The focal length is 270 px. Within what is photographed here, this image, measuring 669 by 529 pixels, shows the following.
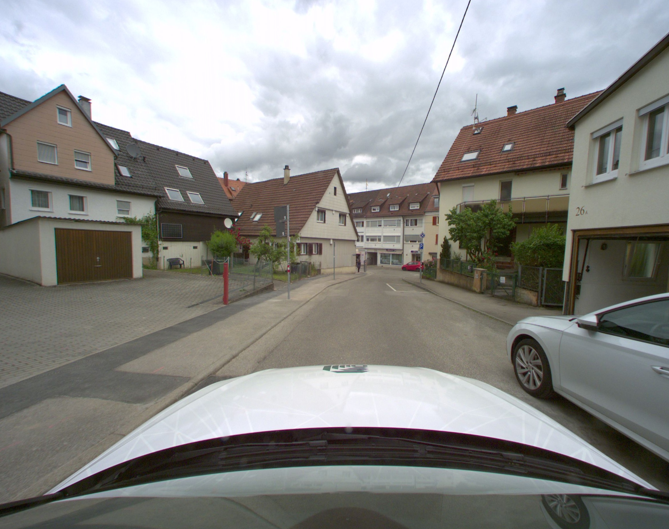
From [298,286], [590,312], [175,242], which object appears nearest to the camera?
[590,312]

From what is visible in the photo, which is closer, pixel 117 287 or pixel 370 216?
pixel 117 287

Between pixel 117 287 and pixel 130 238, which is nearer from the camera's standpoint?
pixel 117 287

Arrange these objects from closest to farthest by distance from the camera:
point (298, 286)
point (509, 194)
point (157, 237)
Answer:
1. point (298, 286)
2. point (509, 194)
3. point (157, 237)

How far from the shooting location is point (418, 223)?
44.9m

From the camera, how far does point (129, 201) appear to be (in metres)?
18.9

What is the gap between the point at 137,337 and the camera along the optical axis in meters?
5.13

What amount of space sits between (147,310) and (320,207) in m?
18.4

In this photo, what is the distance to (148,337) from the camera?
5.18 m

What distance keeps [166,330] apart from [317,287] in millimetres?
10519

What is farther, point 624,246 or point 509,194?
point 509,194

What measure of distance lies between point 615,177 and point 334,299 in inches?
362

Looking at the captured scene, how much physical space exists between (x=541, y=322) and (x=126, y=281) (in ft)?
48.1

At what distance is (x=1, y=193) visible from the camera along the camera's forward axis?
50.1 feet

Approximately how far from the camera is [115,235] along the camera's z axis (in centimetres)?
1206

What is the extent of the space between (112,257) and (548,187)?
23.0 meters

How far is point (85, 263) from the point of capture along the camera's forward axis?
11.3m

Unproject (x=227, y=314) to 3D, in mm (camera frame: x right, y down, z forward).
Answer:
(-2905, 1329, 7513)

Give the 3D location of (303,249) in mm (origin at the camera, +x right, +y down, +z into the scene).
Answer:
(-2722, -1326, 24311)

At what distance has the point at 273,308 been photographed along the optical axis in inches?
343

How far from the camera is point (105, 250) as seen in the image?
11805 mm

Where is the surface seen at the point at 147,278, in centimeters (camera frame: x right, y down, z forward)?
(-883, 66, 1315)

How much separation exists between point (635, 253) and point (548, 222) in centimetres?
825
